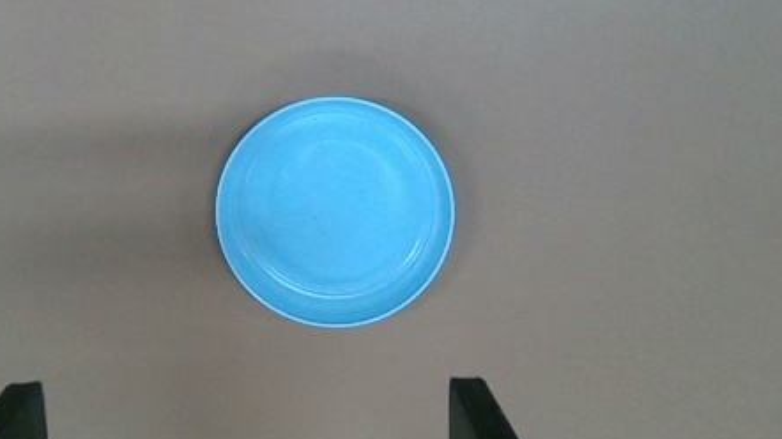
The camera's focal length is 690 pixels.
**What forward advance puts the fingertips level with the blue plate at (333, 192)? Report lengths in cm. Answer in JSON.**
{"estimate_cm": 42.4}

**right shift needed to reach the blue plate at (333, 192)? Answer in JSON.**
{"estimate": true}

